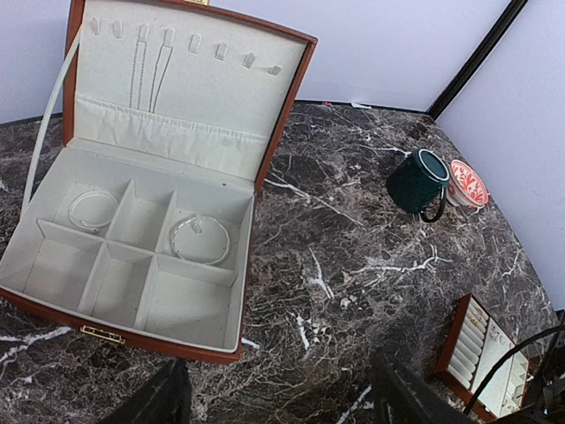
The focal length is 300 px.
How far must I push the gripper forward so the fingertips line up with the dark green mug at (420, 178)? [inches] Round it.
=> Still 15 inches.
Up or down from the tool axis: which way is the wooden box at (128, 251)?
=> The gripper should go down.
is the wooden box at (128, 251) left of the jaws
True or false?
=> true
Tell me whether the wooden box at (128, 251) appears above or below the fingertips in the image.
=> The wooden box at (128, 251) appears above the fingertips in the image.
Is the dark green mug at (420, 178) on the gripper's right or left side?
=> Right, no doubt.
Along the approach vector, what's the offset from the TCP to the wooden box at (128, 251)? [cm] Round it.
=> Roughly 17 centimeters.
